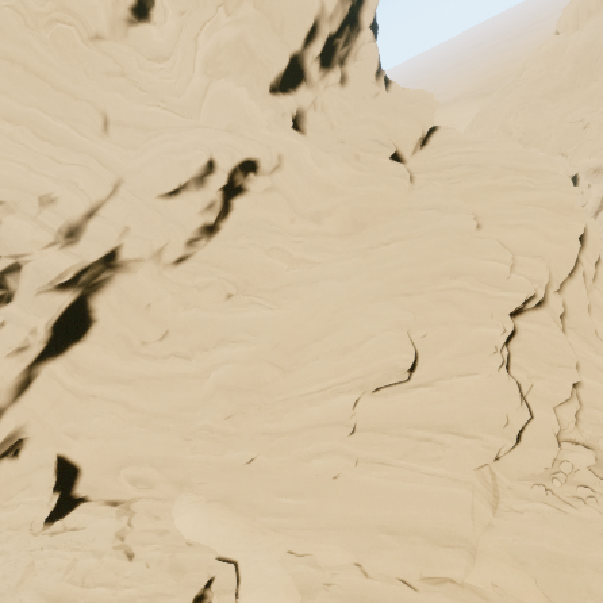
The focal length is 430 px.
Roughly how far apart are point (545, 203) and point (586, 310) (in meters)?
6.29

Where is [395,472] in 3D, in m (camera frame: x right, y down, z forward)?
(3.92, 7.16, 18.25)

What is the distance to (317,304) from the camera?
22.3 metres

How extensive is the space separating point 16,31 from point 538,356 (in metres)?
32.8

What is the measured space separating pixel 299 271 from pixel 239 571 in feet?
46.6

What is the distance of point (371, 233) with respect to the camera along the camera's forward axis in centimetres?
2376

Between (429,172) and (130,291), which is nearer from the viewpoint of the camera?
(130,291)

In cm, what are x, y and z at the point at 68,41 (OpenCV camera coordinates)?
(-1317, -1469, 2406)

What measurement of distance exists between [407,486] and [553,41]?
265 ft

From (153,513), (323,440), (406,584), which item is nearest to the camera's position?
(406,584)

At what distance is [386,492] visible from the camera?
58.8 feet

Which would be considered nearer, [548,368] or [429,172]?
[548,368]

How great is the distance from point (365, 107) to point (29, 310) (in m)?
22.1

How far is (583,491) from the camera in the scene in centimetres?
1868

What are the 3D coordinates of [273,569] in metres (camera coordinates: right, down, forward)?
(-1.11, 10.57, 17.10)

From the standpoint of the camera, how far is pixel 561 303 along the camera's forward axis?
22.7 m

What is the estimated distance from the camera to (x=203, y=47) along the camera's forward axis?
23.3 m

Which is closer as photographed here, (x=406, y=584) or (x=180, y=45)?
(x=406, y=584)

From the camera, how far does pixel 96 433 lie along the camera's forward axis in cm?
2192

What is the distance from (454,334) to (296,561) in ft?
37.9

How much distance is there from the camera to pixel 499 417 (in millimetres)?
18007

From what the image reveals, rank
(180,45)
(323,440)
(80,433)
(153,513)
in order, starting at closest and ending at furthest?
(323,440) → (153,513) → (80,433) → (180,45)

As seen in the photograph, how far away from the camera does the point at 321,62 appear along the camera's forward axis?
2525 centimetres
